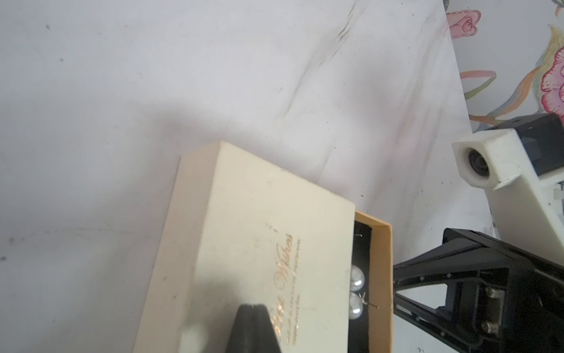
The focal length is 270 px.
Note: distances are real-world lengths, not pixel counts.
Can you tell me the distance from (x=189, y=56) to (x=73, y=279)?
10.3 cm

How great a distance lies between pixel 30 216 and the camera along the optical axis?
82 millimetres

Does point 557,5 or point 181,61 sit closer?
point 181,61

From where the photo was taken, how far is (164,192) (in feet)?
0.377

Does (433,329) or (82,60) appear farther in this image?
(433,329)

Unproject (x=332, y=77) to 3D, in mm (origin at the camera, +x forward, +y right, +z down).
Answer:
(218, 38, -74)

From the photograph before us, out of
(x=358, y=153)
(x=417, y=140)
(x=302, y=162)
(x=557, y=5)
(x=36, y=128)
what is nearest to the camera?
(x=36, y=128)

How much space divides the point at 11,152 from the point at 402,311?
238 mm

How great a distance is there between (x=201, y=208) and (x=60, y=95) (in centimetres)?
6.6

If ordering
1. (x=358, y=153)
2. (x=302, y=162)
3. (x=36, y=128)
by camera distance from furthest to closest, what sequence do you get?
(x=358, y=153)
(x=302, y=162)
(x=36, y=128)

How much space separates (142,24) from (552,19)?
0.614 meters

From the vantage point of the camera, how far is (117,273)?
0.325ft

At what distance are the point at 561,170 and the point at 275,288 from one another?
6.70 inches

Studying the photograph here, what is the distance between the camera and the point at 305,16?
0.667ft

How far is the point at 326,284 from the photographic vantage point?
0.126 metres

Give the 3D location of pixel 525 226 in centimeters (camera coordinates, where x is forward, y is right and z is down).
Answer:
(18.1, 14.5, 2.8)

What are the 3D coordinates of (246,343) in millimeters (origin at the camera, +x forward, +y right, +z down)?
(76, -11, 43)

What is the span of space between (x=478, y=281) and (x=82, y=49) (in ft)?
0.784

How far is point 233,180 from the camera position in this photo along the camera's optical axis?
97 millimetres

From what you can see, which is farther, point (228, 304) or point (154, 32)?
point (154, 32)

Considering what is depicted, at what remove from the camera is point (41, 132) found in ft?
0.283

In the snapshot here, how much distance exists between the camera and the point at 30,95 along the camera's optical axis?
85mm

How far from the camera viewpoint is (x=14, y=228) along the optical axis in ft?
0.260
